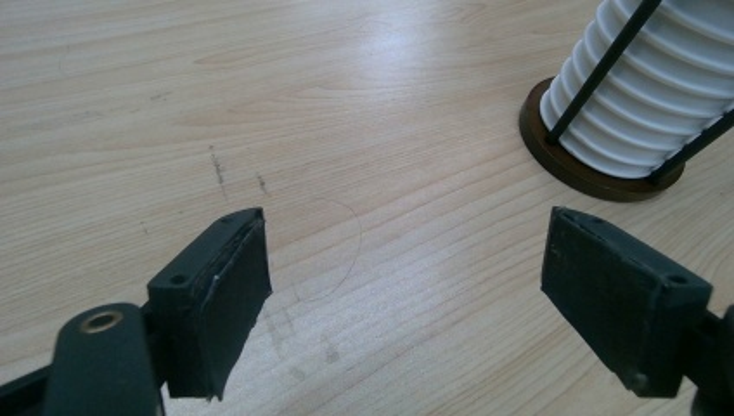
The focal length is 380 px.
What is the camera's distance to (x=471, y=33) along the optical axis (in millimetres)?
315

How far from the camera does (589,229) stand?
8.2cm

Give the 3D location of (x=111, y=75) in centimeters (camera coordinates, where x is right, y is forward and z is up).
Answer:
(-17.0, 24.8, 8.8)

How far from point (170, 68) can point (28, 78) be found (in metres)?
0.085

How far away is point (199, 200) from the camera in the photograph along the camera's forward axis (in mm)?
203

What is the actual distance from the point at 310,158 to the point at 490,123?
0.126 metres

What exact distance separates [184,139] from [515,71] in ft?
0.798

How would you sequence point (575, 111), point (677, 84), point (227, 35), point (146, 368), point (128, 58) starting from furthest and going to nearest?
point (227, 35) → point (128, 58) → point (575, 111) → point (677, 84) → point (146, 368)

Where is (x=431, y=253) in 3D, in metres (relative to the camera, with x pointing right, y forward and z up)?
(0.034, 0.199, -0.024)

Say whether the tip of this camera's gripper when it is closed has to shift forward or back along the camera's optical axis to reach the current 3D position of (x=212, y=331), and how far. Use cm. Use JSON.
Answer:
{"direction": "back", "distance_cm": 4.5}

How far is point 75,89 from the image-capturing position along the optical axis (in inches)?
9.38

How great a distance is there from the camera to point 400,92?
0.871 feet

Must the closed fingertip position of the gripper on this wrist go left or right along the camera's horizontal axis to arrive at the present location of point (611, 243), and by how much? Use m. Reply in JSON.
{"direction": "right", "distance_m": 0.040}

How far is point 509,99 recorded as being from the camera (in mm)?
273

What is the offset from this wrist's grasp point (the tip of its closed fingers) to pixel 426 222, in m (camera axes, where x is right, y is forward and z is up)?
(0.023, 0.096, -0.001)

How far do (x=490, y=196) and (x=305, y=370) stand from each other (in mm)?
140

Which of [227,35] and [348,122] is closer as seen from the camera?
[348,122]

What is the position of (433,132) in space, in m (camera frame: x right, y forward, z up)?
(0.044, 0.248, 0.050)

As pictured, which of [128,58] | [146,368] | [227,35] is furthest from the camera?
[227,35]

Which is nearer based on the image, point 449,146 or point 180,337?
point 180,337

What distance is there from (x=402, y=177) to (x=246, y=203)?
3.56 inches

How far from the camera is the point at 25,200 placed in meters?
0.193

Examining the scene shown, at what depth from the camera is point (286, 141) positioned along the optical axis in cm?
23.1

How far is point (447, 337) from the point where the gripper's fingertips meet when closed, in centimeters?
8.7

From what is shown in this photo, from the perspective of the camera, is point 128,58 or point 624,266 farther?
point 128,58

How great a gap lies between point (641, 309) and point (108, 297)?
0.198 m

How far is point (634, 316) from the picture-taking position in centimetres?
6.9
